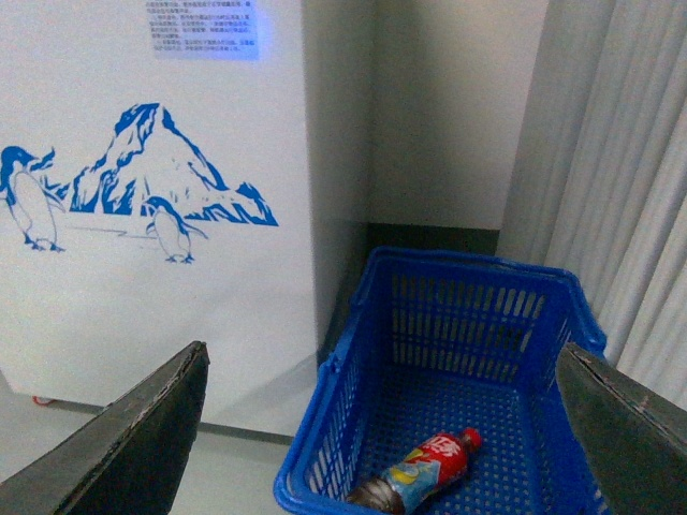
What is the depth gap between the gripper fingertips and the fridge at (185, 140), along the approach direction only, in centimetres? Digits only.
34.0
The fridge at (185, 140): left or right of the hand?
left
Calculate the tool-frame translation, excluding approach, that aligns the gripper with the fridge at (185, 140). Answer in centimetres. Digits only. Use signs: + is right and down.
[-16.3, 3.4]
